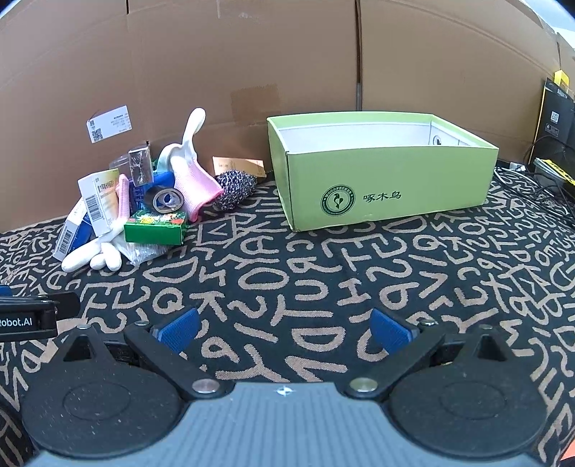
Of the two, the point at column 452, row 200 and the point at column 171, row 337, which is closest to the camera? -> point at column 171, row 337
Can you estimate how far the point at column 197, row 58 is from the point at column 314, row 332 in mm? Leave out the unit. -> 379
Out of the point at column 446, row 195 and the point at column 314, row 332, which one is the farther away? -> point at column 446, row 195
